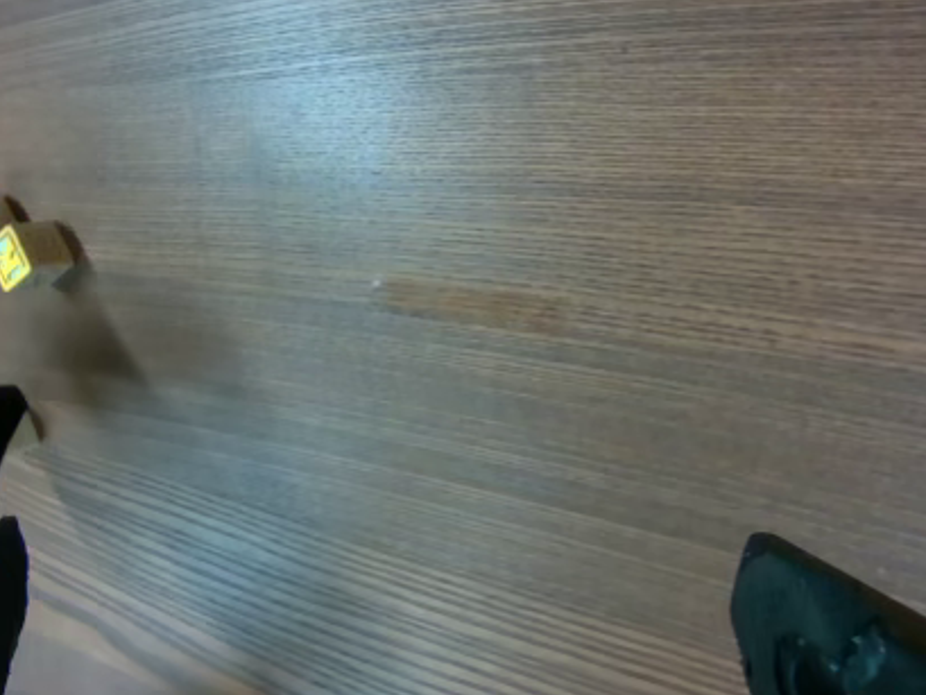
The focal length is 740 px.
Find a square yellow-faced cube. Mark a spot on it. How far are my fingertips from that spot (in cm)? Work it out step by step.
Where the fingertips would meet: pixel (378, 569), depth ≈ 9.5 cm
Square yellow-faced cube: pixel (28, 252), depth ≈ 39.9 cm
Forward = object depth − fingertip depth = 39.9 − 9.5 = 30.4 cm
Right of the fingertips ≈ -19.1 cm
Down from the fingertips ≈ -6.0 cm
Straight-line distance = √(forward² + right² + down²) = √(30.4² + (-19.1)² + (-6.0)²) = 36.4 cm
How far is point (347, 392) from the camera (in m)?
0.349
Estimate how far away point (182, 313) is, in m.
0.390
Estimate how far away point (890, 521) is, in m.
0.253
